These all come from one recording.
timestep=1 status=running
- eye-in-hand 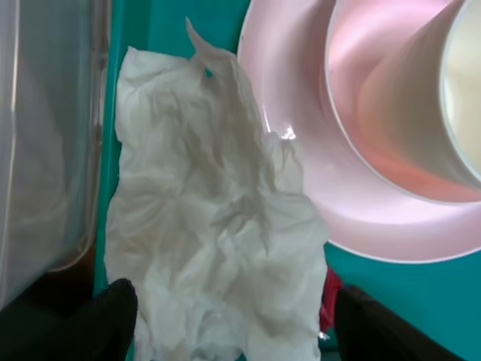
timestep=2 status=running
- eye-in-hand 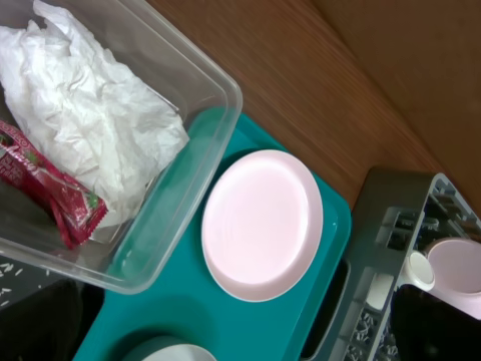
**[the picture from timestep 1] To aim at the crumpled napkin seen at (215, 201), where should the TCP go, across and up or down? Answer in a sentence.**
Go 0.9 cm left and 0.4 cm up.

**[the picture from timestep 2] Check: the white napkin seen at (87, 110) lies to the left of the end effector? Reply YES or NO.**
YES.

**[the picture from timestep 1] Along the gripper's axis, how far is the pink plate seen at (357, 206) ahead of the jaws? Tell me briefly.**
Approximately 8.7 cm.

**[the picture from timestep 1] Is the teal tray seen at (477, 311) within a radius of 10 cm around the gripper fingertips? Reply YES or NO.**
NO.

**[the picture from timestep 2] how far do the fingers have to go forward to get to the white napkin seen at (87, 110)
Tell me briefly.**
Around 19.5 cm to go.

